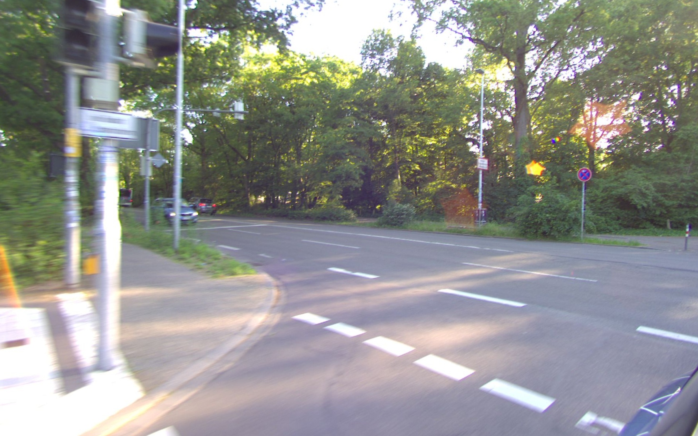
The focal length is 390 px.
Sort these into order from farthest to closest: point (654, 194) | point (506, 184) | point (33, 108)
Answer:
point (506, 184) > point (654, 194) > point (33, 108)

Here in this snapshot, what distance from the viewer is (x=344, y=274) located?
828 cm

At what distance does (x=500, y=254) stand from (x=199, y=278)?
8.18 m

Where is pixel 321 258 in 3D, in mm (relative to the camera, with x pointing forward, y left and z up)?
(10592, 758, -1043)

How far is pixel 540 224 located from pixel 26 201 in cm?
1945

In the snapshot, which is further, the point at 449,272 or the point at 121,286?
the point at 449,272

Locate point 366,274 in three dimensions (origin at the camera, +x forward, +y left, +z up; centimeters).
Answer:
(833, -36, -115)

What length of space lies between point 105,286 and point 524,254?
33.6ft

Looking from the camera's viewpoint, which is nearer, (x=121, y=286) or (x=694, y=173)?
(x=121, y=286)

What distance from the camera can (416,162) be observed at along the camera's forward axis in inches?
1498

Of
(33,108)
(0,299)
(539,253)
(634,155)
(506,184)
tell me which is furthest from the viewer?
(634,155)

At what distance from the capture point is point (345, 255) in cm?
1085

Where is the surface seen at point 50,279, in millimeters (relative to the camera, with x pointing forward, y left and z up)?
(6149, 4775, -946)

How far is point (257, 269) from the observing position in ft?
27.6

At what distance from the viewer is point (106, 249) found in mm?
9597

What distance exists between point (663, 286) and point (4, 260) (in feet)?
36.5

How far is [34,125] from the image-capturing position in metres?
18.3

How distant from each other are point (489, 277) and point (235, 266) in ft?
17.1

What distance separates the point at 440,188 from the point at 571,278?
78.7ft

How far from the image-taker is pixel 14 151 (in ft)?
101

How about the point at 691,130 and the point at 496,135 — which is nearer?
the point at 691,130

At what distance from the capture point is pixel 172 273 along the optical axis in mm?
7426

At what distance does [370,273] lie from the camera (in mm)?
8372
